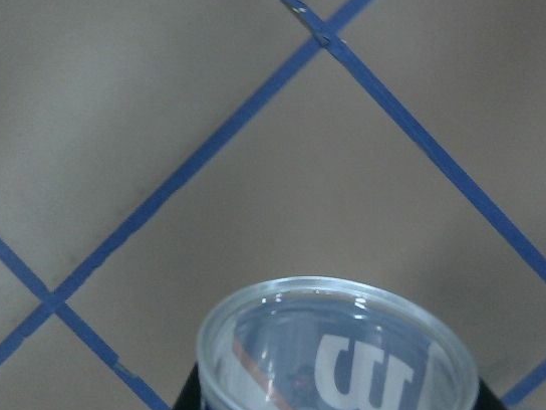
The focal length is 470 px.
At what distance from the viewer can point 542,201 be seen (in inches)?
11.11

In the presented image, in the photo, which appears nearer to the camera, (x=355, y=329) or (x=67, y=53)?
(x=355, y=329)

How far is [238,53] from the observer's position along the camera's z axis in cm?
28.5

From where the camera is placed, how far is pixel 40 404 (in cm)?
30.1

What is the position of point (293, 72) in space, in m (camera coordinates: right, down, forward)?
(0.013, -0.080, 0.284)

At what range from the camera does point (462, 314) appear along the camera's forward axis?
28.8 centimetres

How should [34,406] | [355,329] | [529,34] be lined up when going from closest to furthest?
[355,329] < [529,34] < [34,406]

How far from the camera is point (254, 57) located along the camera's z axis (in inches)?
11.22

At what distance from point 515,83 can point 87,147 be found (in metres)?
0.265

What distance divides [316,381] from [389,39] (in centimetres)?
20.2

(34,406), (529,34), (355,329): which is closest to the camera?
(355,329)

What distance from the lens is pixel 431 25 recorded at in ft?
0.916

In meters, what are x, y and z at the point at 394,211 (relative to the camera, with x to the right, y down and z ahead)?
(0.076, 0.004, 0.286)

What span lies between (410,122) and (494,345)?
0.492ft

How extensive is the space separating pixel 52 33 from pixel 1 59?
0.036m

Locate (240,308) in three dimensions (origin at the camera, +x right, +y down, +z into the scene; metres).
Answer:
(-0.014, 0.045, 0.203)

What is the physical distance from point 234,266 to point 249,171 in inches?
2.37

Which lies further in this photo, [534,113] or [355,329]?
[534,113]

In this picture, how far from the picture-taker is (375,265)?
28.9 centimetres

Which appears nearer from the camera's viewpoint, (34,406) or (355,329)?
(355,329)

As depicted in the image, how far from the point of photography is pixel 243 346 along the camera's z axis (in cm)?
19.7

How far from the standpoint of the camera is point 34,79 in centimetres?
29.1

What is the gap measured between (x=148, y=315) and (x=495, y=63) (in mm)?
265
